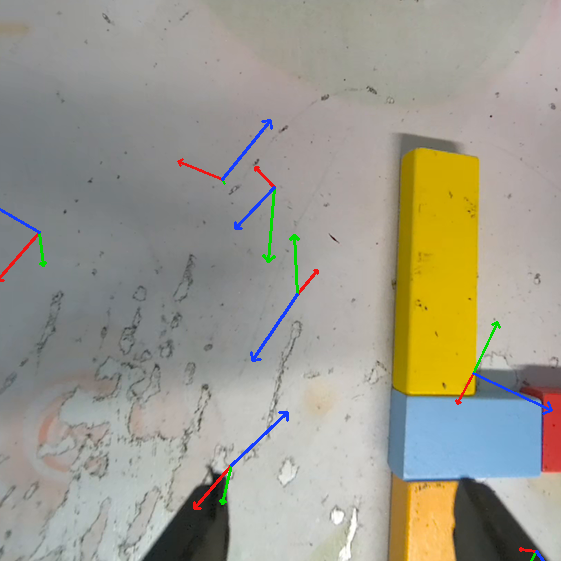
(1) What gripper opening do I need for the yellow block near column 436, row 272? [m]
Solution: 0.033 metres.
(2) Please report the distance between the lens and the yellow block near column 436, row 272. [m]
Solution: 0.182 metres.
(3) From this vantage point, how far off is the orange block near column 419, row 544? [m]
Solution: 0.169 metres.
